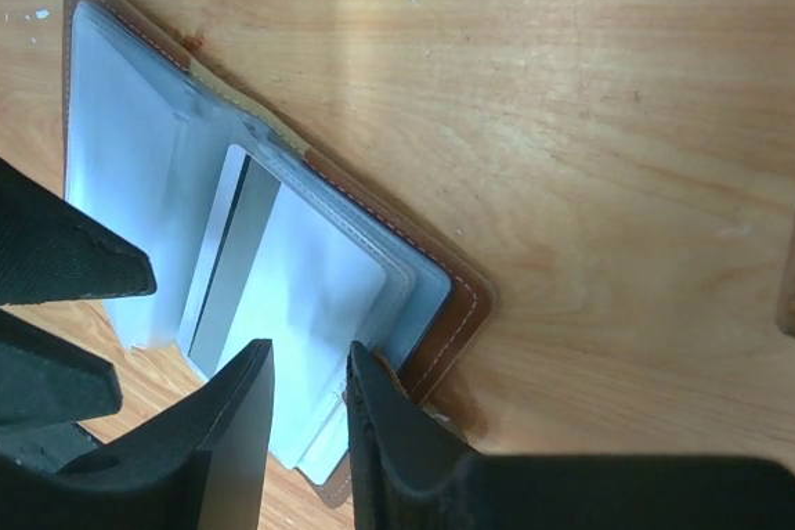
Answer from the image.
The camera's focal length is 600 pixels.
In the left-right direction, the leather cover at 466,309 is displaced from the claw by 3.7 centimetres to the right.
